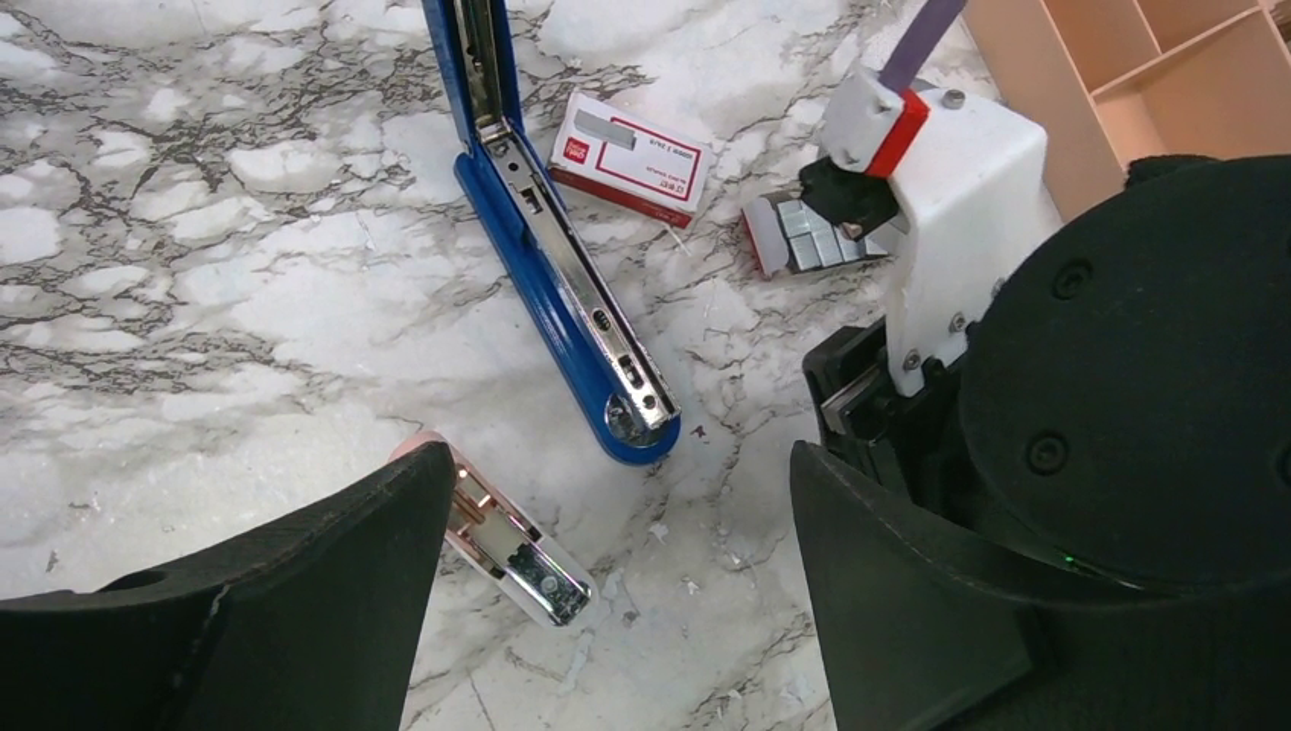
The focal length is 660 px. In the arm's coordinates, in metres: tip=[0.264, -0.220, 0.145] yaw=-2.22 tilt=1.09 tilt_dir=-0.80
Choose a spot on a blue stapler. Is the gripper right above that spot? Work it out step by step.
Blue stapler: at (606, 366)
Spot straight below the gripper: (545, 480)
Gap right in the image ≈ 0.019 m
Gap up in the image ≈ 0.043 m
Image right, in the arm's axes = (cos(yaw), sin(yaw)) = (cos(-2.22), sin(-2.22)) = (-0.605, -0.797)
Image up, in the arm's axes = (-sin(yaw), cos(yaw)) = (0.797, -0.605)
Move = gap right * image right + gap up * image up = 0.019 * (-0.605, -0.797) + 0.043 * (0.797, -0.605) = (0.023, -0.041) m
Goal = tip + move = (0.264, -0.220) + (0.023, -0.041) = (0.287, -0.261) m
Distance to move = sqrt(0.023^2 + (-0.041)^2) = 0.047 m
Lined up (within 0.02 m)? 0.047 >= 0.02, so no
